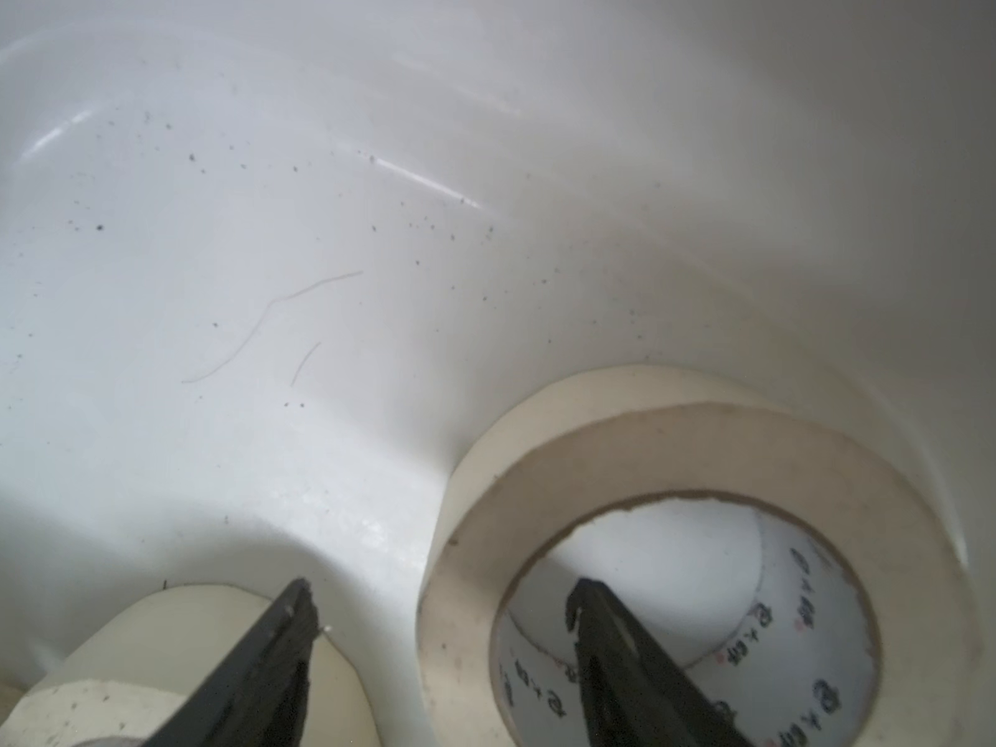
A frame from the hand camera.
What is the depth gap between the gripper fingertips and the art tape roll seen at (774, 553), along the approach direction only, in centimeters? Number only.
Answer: 2.1
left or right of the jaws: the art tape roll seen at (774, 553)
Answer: right
